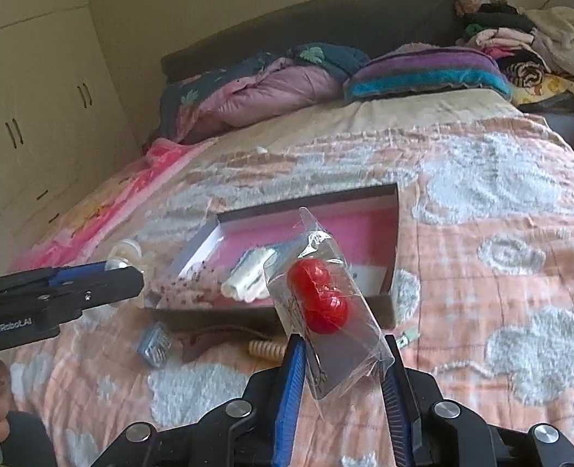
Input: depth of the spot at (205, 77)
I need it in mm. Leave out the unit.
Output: 1502
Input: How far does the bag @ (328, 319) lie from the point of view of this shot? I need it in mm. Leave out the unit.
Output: 110
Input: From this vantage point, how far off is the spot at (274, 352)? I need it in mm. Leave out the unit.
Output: 296
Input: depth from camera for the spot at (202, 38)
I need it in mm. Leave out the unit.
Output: 2242
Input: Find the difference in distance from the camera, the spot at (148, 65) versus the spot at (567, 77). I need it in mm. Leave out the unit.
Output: 1427
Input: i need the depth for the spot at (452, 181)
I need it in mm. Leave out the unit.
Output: 478
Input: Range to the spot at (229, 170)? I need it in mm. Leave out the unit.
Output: 845
